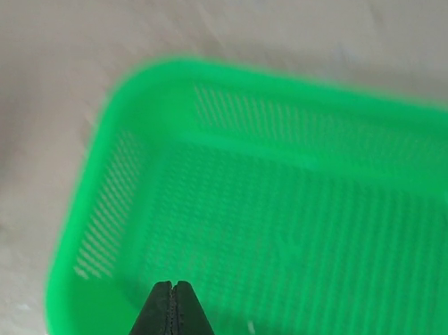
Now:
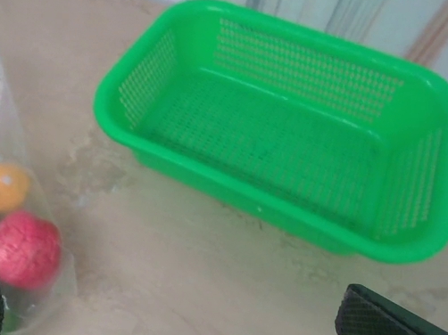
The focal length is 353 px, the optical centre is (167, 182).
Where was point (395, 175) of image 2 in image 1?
out of view
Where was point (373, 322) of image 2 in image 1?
on the gripper
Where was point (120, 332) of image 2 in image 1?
hidden
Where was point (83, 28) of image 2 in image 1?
out of view
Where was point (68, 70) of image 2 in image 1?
[57, 7]
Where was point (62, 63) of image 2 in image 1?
out of view
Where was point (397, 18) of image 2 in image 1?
out of view
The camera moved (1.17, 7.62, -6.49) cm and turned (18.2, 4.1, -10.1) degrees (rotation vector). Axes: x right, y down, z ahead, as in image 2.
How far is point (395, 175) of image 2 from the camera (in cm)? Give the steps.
Match in image 1: out of view, so can't triangulate
Depth ≈ 42.2 cm
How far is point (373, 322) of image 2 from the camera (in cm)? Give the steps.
Match in image 1: it moves with the camera, so can't triangulate
Depth ≈ 7.9 cm
